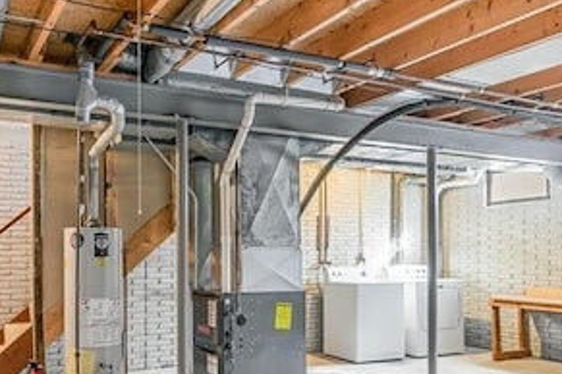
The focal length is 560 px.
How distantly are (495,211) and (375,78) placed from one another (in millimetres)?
4828

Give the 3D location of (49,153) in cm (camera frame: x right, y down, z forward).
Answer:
(-209, -30, 483)

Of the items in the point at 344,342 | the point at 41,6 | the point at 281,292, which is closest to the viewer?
the point at 41,6

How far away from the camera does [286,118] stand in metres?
4.61

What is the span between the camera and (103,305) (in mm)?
4298

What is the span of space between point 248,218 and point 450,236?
5.14m

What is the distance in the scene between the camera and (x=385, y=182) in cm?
845

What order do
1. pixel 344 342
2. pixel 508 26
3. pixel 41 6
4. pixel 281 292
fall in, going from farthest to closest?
pixel 344 342
pixel 281 292
pixel 508 26
pixel 41 6

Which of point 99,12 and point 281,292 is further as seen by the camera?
point 281,292

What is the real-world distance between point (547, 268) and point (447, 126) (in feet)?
10.4

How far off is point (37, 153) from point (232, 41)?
2305mm

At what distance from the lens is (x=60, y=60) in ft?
13.0

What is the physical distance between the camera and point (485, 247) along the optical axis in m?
8.32

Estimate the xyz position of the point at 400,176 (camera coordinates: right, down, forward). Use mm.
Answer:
(1664, -109, 8539)

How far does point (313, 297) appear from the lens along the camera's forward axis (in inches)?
302

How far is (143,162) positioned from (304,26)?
8.26 feet

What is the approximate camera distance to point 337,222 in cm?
796

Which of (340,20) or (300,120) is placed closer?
(340,20)

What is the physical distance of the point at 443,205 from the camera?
895cm

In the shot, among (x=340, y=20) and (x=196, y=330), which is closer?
(x=340, y=20)

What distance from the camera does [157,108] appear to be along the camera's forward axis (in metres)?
3.97

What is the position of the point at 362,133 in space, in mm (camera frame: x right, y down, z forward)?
(625, -410, 4818)

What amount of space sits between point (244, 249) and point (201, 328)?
2.52 ft
